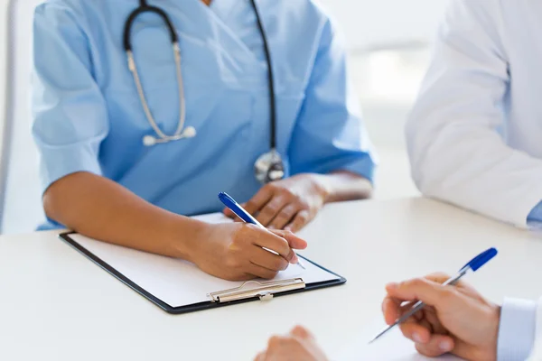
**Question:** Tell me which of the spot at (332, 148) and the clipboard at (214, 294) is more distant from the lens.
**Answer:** The spot at (332, 148).

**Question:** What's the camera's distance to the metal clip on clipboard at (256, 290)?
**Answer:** Approx. 1.30 m.

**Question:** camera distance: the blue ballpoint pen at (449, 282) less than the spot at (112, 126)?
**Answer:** Yes.

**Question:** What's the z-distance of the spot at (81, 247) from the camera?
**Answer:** Approx. 1.45 m.

